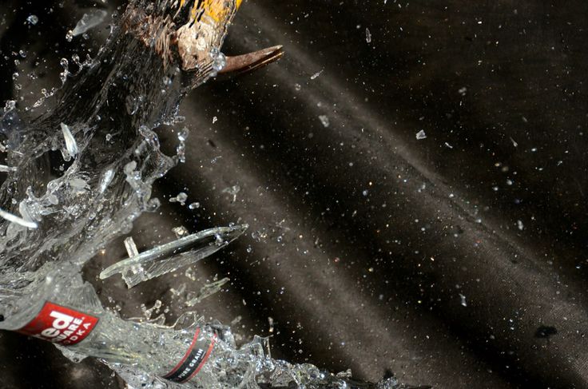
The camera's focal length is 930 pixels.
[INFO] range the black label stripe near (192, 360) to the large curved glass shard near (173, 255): 0.119 m
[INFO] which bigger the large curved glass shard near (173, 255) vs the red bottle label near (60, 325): The large curved glass shard
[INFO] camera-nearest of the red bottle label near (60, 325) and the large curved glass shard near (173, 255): The red bottle label
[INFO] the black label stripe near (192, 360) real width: 0.019 m
